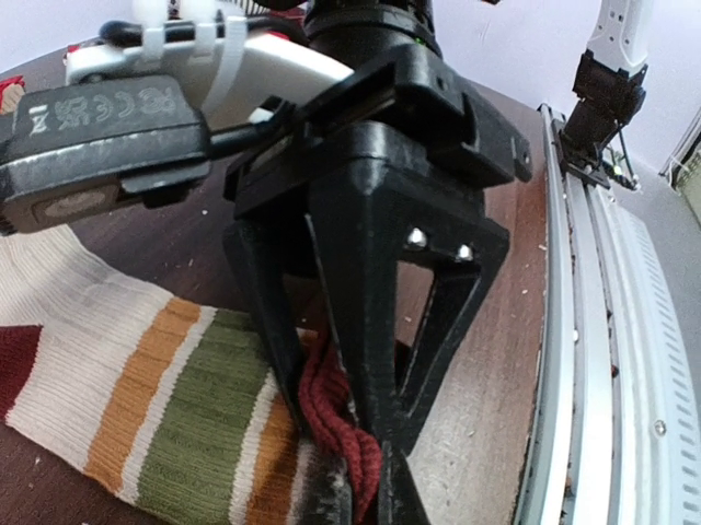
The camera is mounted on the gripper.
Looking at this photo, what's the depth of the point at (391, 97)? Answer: 75 millimetres
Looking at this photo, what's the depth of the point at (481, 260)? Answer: 105 millimetres
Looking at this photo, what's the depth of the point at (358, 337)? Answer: 84 millimetres
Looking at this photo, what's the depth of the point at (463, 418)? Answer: 144 millimetres
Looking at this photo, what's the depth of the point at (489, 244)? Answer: 105 millimetres
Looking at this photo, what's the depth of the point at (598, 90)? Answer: 336 millimetres
